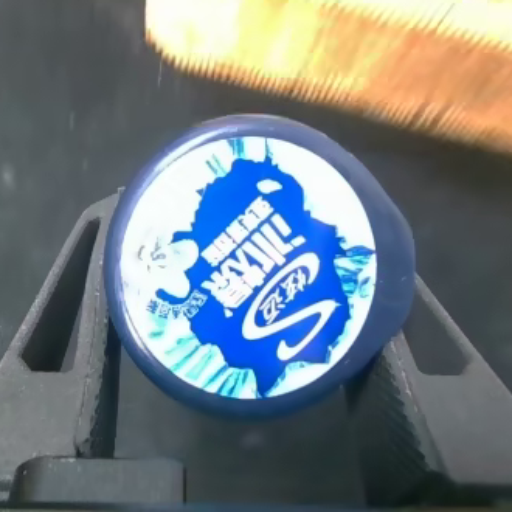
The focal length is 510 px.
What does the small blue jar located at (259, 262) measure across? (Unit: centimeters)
4.8 centimeters
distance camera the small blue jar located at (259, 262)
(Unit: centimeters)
7.9 centimeters
